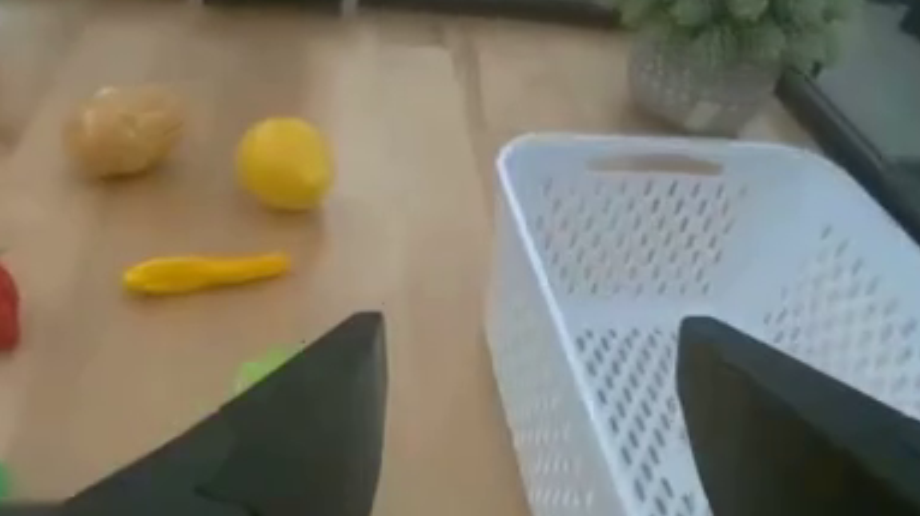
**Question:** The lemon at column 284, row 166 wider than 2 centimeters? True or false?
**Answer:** true

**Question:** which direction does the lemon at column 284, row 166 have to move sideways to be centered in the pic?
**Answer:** right

